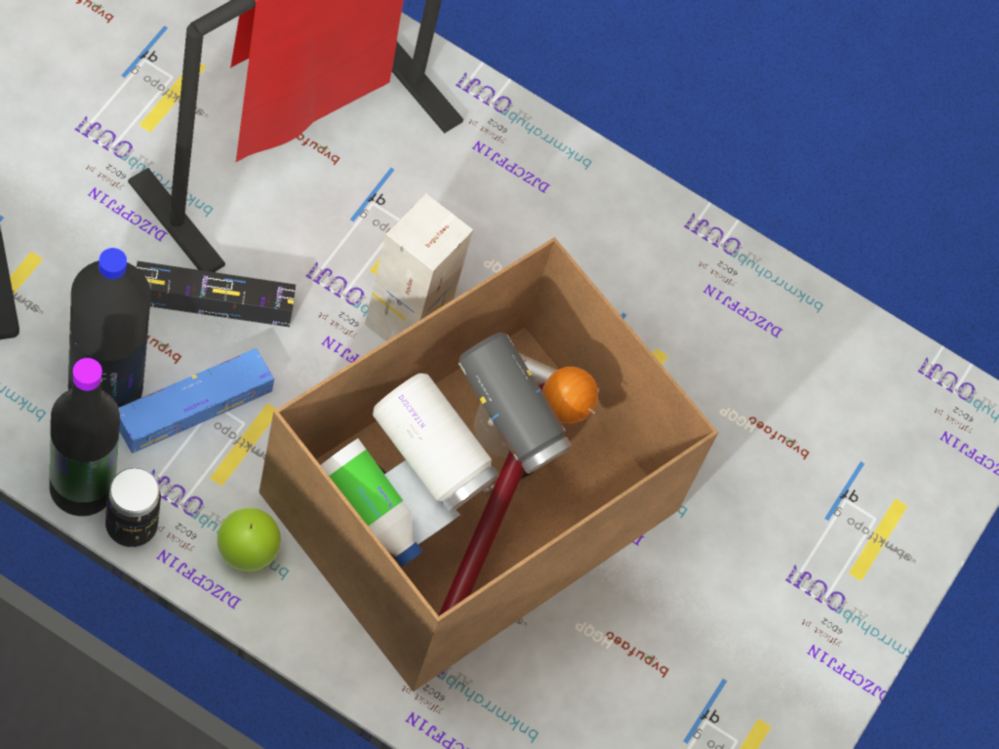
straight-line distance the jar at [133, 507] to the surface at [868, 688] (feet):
2.9
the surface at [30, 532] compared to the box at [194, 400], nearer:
box at [194, 400]
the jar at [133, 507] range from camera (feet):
10.4
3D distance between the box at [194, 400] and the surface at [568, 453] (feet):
1.5
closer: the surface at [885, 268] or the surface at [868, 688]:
surface at [868, 688]
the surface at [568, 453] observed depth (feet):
11.1
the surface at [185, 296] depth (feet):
11.0
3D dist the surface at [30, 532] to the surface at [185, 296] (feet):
2.9
